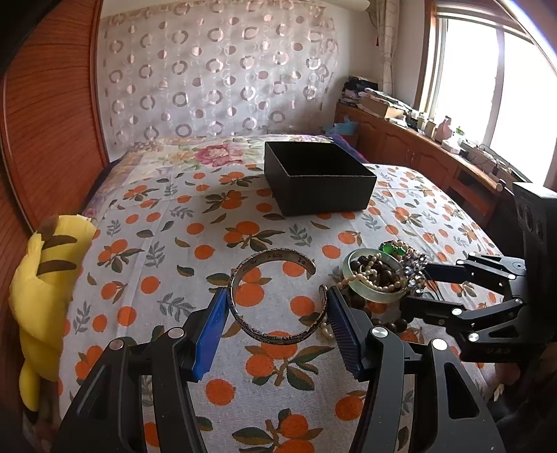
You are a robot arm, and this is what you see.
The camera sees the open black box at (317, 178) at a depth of 0.8 ft.
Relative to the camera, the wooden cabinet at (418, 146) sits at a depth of 3.9 ft.
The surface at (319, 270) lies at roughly 0.7 ft from the camera.
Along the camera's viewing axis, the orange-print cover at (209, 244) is 0.7 ft out.
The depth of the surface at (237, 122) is 6.1 ft.
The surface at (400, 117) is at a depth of 4.7 ft.
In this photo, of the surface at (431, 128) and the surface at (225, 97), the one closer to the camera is the surface at (431, 128).
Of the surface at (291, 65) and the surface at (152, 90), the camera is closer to the surface at (152, 90).
